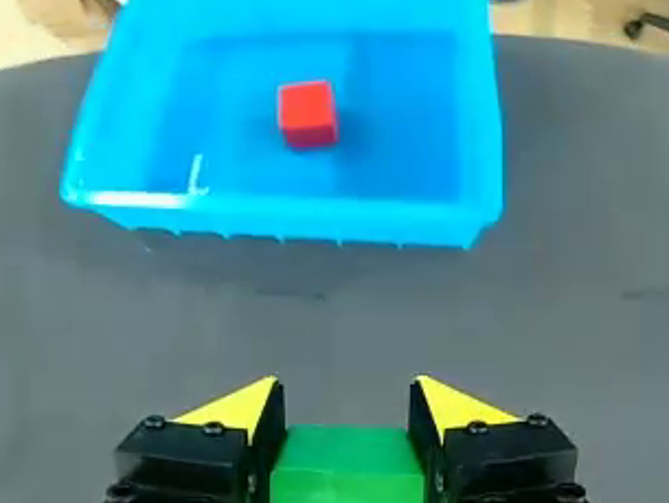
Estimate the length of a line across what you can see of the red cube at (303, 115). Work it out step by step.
Actual size ≈ 3.1 cm
Edges: (279, 115), (334, 115)
Size in pixels = 334 - 279 = 55 px
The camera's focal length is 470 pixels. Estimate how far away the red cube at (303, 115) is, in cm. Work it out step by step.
Depth = focal length * actual size / size in pixels = 470 * 3.1 / 55 = 26.5 cm
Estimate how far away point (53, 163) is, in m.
0.30
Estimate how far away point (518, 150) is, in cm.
27.1
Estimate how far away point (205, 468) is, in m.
0.08
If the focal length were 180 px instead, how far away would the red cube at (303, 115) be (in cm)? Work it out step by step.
Depth = focal length * actual size / size in pixels = 180 * 3.1 / 55 = 10.1 cm
